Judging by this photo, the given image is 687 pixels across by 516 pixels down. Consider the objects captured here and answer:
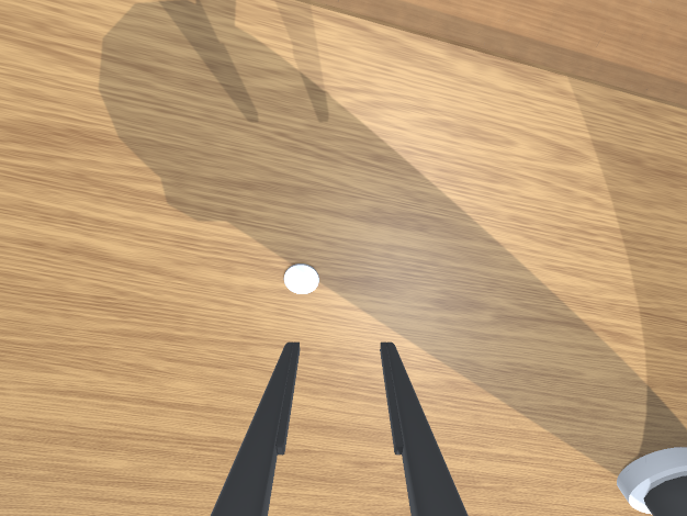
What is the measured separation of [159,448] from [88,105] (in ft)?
0.986

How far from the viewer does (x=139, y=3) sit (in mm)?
156

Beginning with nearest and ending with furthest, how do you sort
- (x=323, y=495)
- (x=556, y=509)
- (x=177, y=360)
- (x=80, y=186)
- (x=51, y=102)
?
(x=51, y=102), (x=80, y=186), (x=177, y=360), (x=323, y=495), (x=556, y=509)

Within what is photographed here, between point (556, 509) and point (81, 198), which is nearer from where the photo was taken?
point (81, 198)

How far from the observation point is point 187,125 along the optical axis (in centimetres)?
18.2

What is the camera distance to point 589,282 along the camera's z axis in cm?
23.7

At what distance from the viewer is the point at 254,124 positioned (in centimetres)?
18.3

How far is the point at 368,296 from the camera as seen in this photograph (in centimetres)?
23.9

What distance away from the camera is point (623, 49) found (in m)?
0.762

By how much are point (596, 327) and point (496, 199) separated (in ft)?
0.474

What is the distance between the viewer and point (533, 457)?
338mm

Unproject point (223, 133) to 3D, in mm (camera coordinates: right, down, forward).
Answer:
(-66, -69, 184)

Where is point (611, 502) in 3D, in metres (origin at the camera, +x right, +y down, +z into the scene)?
(0.309, 0.280, 0.384)

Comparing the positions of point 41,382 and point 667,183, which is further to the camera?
point 41,382

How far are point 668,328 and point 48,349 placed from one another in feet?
1.573

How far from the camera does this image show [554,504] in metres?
0.384

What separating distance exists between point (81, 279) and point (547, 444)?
0.426 meters
